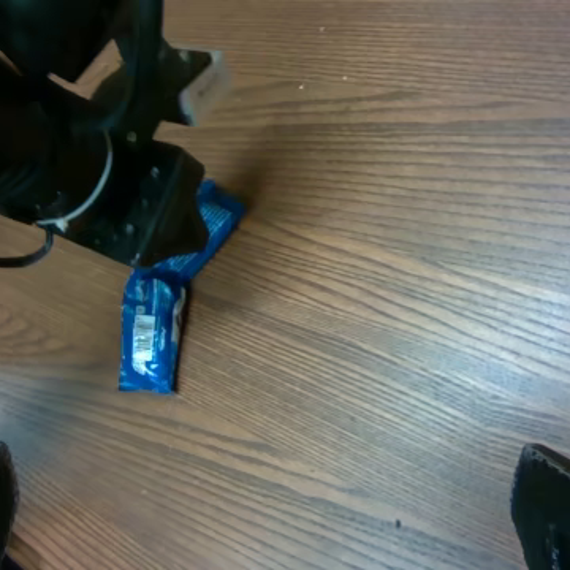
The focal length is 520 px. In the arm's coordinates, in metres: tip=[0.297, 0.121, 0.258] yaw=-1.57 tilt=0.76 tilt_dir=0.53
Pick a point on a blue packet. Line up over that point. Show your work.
Blue packet: pixel (159, 284)
Going straight down, the gripper lands at: (441, 414)
Error right in the image ≈ -0.211 m
Error up in the image ≈ 0.098 m
Image right, in the arm's axes = (cos(yaw), sin(yaw)) = (cos(-1.57), sin(-1.57)) = (0.001, -1.000)
Image up, in the arm's axes = (-sin(yaw), cos(yaw)) = (1.000, 0.001)
Move = error right × image right + error up × image up = -0.211 × (0.001, -1.000) + 0.098 × (1.000, 0.001) = (0.098, 0.211) m
New position = tip + move = (0.297, 0.121) + (0.098, 0.211) = (0.395, 0.332) m
Distance to move = √(0.098² + 0.211²) = 0.233 m
Already lined up (within 0.02 m)? 0.233 ≥ 0.02, so no
